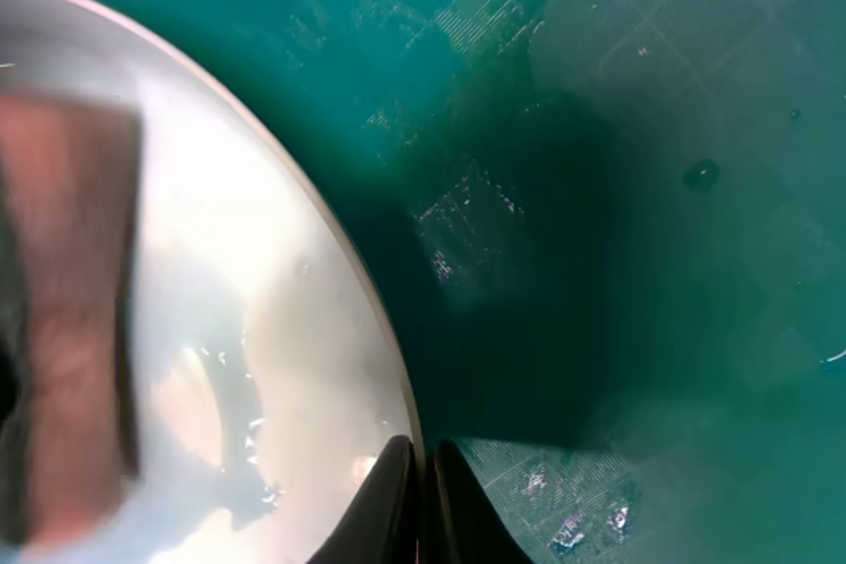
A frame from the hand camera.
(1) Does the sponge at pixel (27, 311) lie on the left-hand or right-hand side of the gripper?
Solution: left
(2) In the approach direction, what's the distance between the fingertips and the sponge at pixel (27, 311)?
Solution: about 0.7 in
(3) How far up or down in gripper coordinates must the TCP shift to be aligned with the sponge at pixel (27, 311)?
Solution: up: 0.9 in
